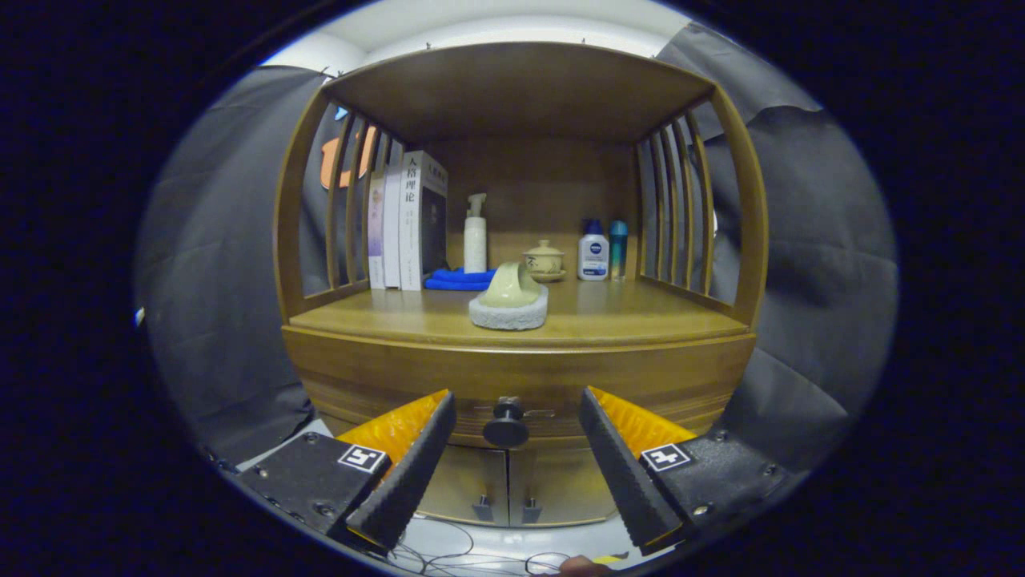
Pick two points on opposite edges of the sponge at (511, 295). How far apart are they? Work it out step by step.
Actual span: about 6.4 cm
Edges: (479, 294), (547, 298)
Apparent span = sqrt((547 - 479)^2 + (298 - 294)^2) = 68 px
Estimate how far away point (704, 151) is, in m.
0.243
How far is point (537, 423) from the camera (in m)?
0.205
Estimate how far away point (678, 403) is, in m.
0.201
